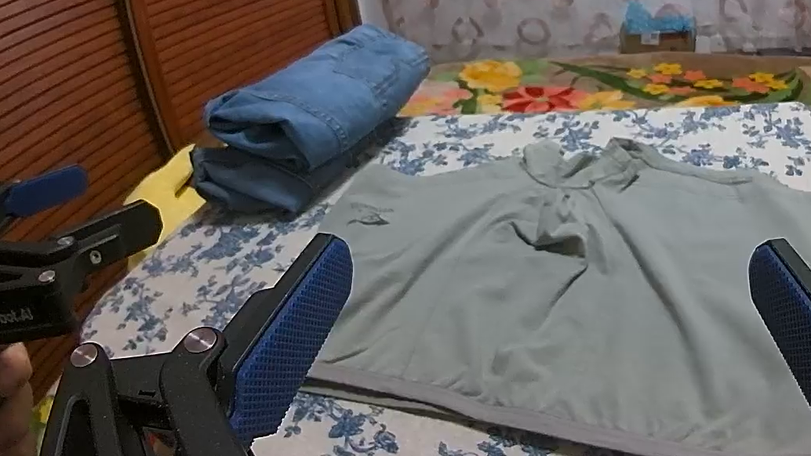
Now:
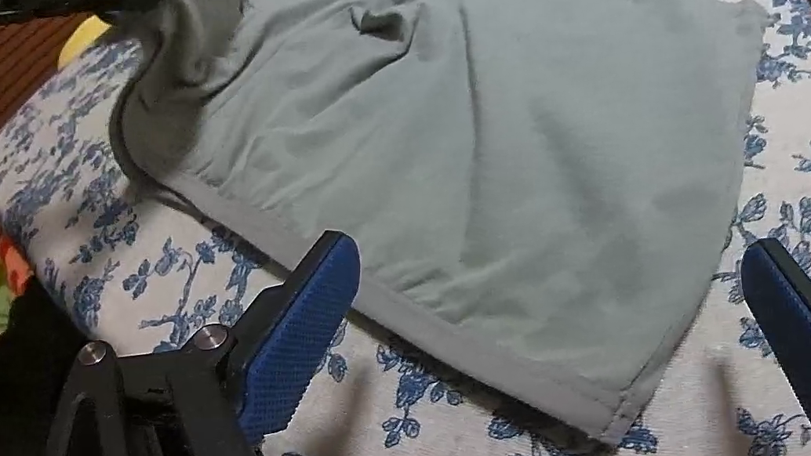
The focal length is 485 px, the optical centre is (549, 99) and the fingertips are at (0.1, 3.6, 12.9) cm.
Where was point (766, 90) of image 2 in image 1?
out of view
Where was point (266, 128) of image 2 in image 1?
[503, 344]
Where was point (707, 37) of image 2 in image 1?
[800, 226]
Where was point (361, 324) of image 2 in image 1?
out of view
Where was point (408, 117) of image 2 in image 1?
[621, 325]
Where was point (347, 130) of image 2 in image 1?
[574, 340]
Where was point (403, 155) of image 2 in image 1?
[634, 355]
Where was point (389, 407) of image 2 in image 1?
out of view
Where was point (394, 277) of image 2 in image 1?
[671, 435]
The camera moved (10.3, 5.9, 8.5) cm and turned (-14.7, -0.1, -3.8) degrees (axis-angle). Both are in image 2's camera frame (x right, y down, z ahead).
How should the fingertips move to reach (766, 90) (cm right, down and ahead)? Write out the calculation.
In image 1: out of view, so can't triangulate
Depth ≈ 22.2 cm
Right of the camera ≈ 10.7 cm
Down from the camera ≈ -0.5 cm
Offset = (right, down, depth) − fingertips = (10.7, -0.5, 22.2) − (0.1, 3.6, 12.9) = (10.6, -4.1, 9.3) cm
Between the fingers? no
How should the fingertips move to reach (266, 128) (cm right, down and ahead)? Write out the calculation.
In image 1: (503, 344)
Lens distortion: too large to triangulate
Depth ≈ 21.9 cm
Right of the camera ≈ -14.6 cm
Down from the camera ≈ 1.5 cm
Offset = (right, down, depth) − fingertips = (-14.6, 1.5, 21.9) − (0.1, 3.6, 12.9) = (-14.7, -2.1, 9.0) cm
Between the fingers? no
